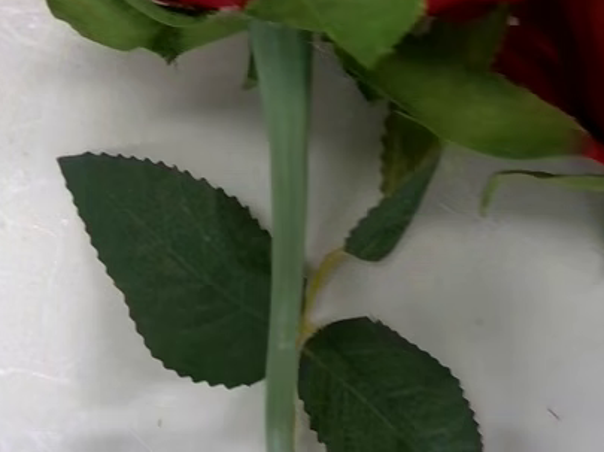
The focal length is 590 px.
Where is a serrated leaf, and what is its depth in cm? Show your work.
Location: (392, 419)
Edge pixels: (326, 447), (461, 388)
Size in the image = √((461 - 326)² + (447 - 388)²) = 147 px
Real size ≈ 3.3 cm
Distance = focal length · real size / size in the image = 590 · 3.3 / 147 = 13.2 cm
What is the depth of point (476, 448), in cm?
13.2
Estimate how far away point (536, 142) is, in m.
0.079
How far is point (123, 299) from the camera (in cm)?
12.1
